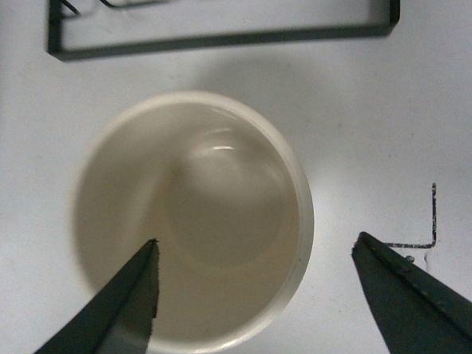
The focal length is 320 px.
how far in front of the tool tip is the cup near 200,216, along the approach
0.08 m.

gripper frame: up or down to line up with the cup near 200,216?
Down.

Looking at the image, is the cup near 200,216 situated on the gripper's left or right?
Left.

